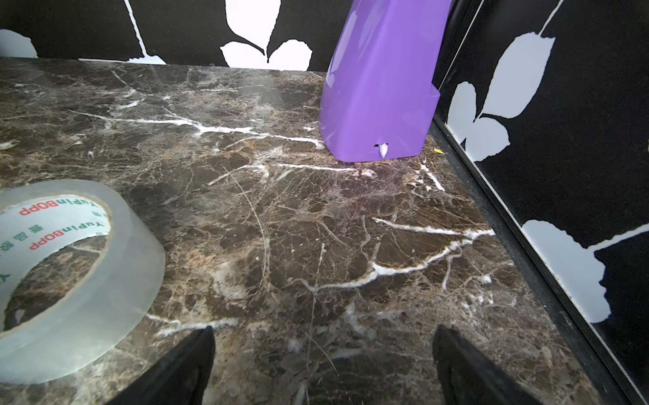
What lateral and vertical jog brings the TCP onto the line toward the tape roll at (x=55, y=213)? No need to be exact.
Left by 17 cm and up by 2 cm

